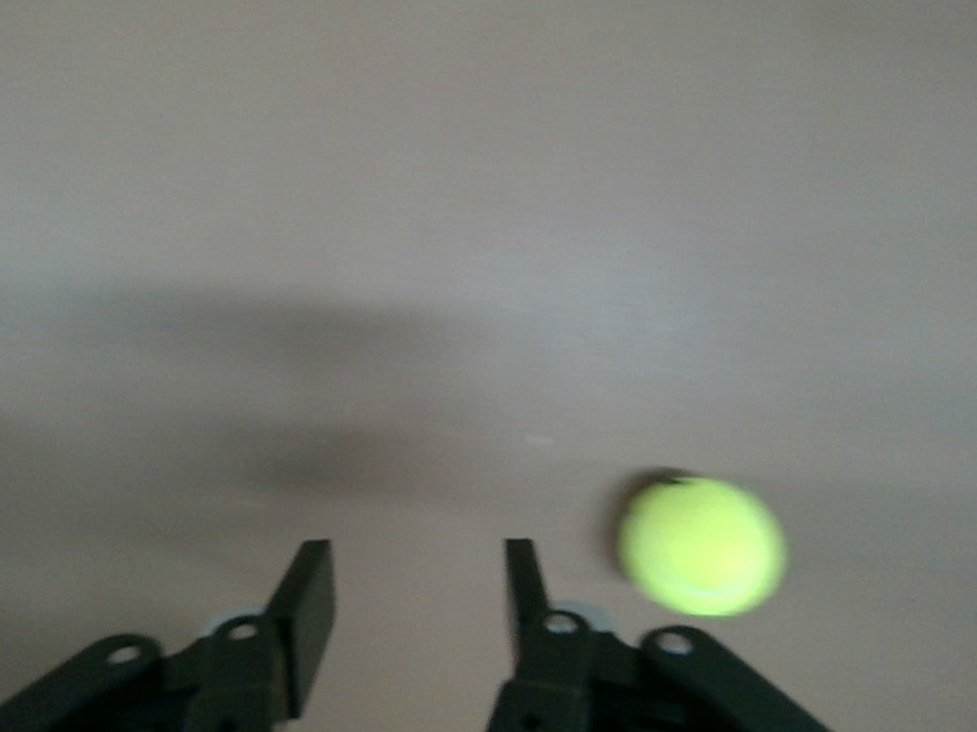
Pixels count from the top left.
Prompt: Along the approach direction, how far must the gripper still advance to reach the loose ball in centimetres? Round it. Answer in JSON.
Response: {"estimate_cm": 12}

